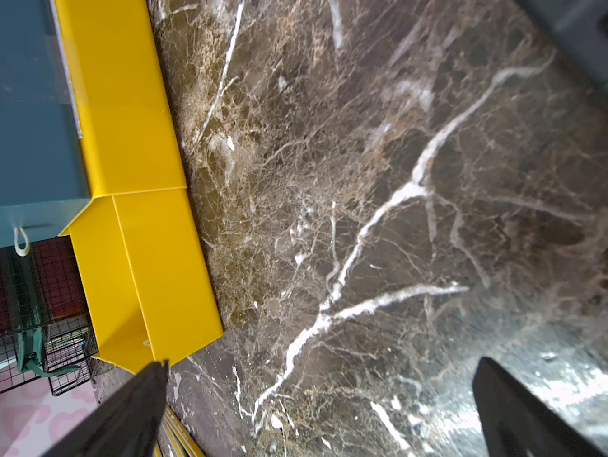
how far do I still have to push forward to be even with the yellow lowest drawer at [150, 297]
Report lengths in centimeters. Format: JSON
Answer:
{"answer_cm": 11.9}
Which way should the end effector shift to line up with the yellow lowest drawer at [150, 297], left or right? Format: JSON
Answer:
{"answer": "left"}
